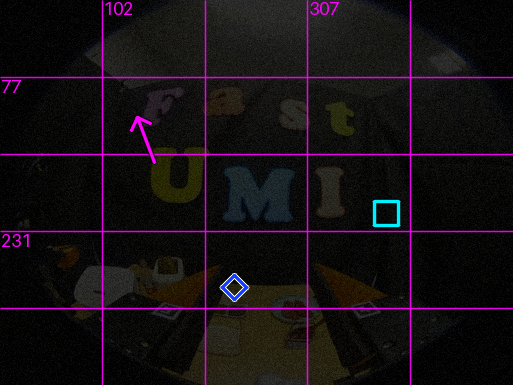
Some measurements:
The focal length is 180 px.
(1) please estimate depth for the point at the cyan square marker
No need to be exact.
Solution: Close to 78 cm.
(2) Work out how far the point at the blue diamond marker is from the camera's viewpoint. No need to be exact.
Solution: The point at the blue diamond marker sits about 69 cm away.
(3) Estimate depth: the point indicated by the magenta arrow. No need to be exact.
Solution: Approximately 76 cm.
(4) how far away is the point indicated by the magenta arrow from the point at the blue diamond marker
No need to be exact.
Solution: Best guess: 119 cm.
